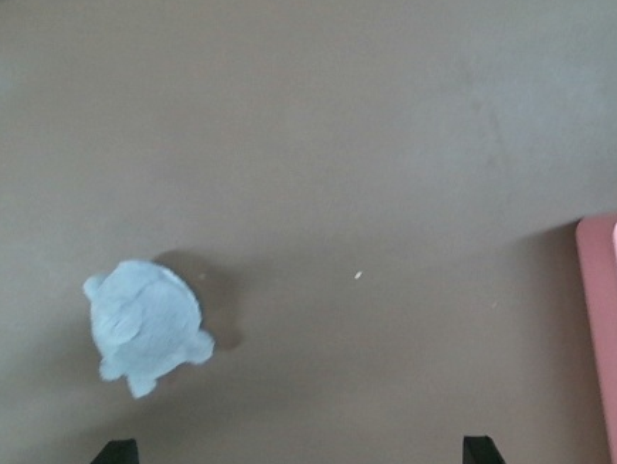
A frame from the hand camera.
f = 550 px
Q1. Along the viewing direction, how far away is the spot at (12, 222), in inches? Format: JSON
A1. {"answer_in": 19.3}

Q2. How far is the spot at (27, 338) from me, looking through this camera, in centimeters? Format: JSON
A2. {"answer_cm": 49.7}

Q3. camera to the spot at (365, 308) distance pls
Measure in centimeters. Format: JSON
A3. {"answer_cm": 45.5}

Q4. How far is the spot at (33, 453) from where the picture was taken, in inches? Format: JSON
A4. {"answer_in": 19.9}

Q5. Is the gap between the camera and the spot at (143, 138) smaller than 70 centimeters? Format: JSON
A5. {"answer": true}

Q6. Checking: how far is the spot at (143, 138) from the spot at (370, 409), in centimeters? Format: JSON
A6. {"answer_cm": 29.9}

